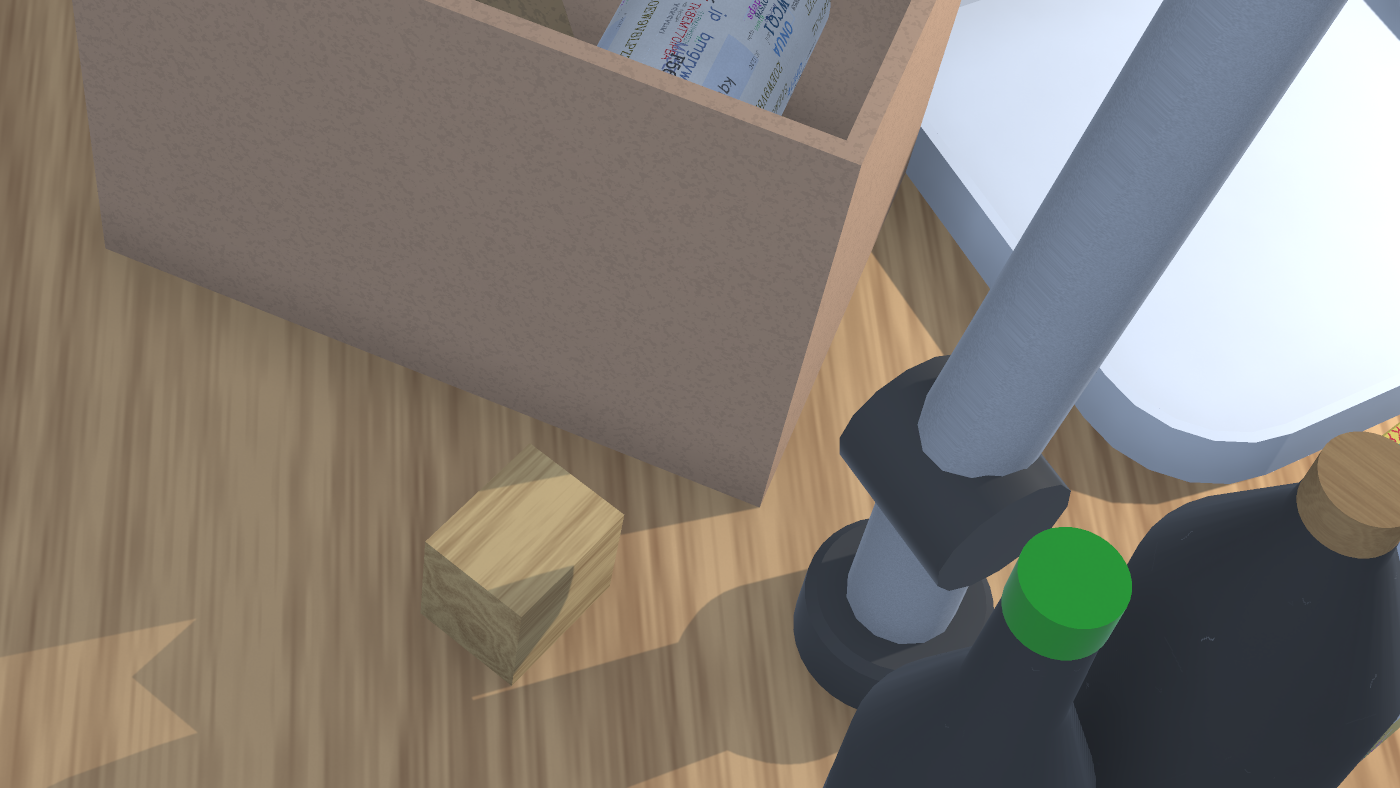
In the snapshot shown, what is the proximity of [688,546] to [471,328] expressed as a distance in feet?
0.41

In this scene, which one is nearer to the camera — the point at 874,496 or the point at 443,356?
the point at 874,496

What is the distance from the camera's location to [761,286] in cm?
82.3

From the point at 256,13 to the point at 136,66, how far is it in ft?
0.25

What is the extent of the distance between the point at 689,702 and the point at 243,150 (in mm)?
275

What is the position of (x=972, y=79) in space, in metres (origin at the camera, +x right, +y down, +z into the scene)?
(0.130, -0.150, 1.084)

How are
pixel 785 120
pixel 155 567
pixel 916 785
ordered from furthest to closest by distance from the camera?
pixel 155 567 > pixel 785 120 > pixel 916 785

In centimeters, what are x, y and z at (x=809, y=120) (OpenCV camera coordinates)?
(5.0, -12.5, 103.2)

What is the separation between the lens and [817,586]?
877mm

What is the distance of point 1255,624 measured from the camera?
0.62 m

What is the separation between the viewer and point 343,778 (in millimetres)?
844

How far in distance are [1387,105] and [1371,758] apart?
1.178 feet

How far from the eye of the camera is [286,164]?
87.1 centimetres

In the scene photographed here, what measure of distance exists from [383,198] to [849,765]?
0.32 metres

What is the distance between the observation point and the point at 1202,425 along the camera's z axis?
985mm

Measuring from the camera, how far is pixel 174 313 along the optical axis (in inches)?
37.42

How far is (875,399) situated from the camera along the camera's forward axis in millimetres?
794

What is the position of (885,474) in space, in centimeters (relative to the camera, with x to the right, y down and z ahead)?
(6.5, 2.8, 79.3)

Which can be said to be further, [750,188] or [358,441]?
[358,441]

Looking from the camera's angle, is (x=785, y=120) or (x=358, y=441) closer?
(x=785, y=120)

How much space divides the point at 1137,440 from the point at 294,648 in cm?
36.3

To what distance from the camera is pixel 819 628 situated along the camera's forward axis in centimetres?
86.9

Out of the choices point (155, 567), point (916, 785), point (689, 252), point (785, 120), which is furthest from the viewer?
point (155, 567)
